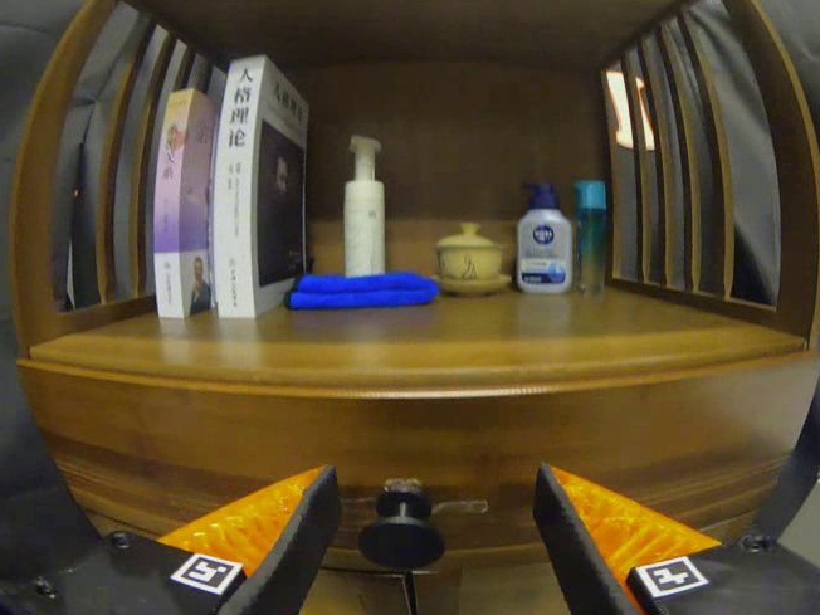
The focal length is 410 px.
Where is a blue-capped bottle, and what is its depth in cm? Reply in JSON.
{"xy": [543, 244], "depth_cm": 42.5}
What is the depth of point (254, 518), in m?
0.10
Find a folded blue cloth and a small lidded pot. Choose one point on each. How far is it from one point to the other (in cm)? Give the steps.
Folded blue cloth: at (364, 284), depth ~ 35.7 cm
Small lidded pot: at (469, 257), depth ~ 40.5 cm
Gap across the image ~ 10.2 cm
Depth gap = 40.5 - 35.7 = 4.8 cm
Distance = sqrt(gap across the image**2 + depth gap**2) = sqrt(10.2**2 + 4.8**2) = 11.3 cm
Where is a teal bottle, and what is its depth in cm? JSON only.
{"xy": [591, 233], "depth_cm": 41.9}
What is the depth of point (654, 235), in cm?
42.1
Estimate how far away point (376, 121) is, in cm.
48.2
